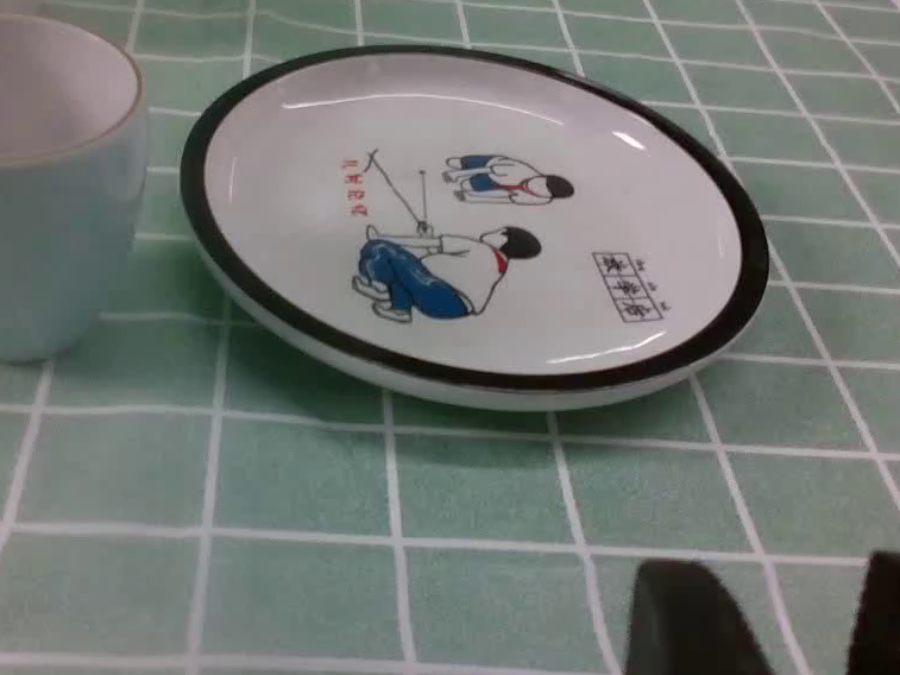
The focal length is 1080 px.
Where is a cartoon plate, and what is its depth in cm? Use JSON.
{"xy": [466, 222], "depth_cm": 36.8}
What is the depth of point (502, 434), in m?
0.304
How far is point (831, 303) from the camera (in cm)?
37.1
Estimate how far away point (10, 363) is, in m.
0.299
